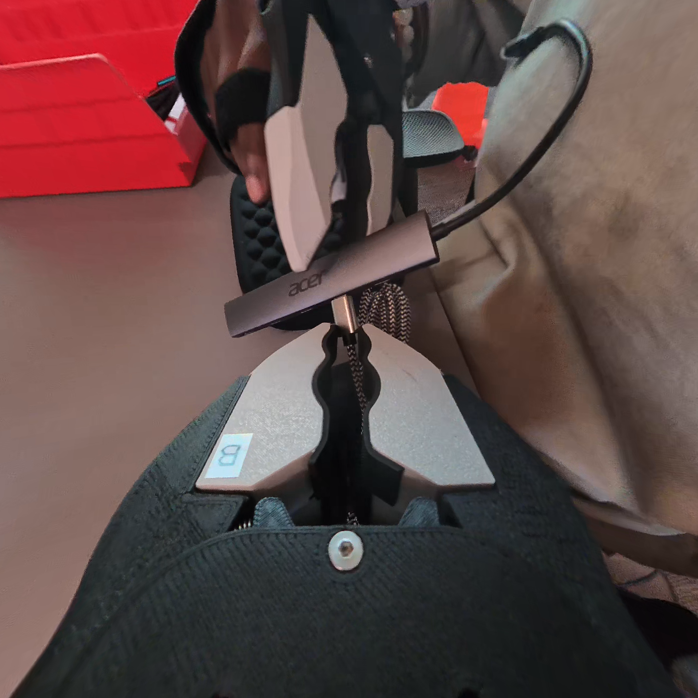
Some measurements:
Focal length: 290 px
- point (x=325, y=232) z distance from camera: 5 inches
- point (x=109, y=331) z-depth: 9 inches
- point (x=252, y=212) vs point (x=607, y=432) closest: point (x=607, y=432)
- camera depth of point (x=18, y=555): 7 inches
